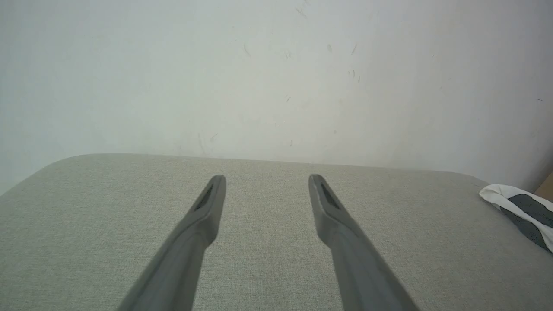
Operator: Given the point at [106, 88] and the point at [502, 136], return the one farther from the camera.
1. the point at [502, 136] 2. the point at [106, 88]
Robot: 1.
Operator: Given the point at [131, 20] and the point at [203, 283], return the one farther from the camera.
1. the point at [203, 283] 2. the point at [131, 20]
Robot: 2.
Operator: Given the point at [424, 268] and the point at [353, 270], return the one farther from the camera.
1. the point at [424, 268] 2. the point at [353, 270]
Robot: 1.
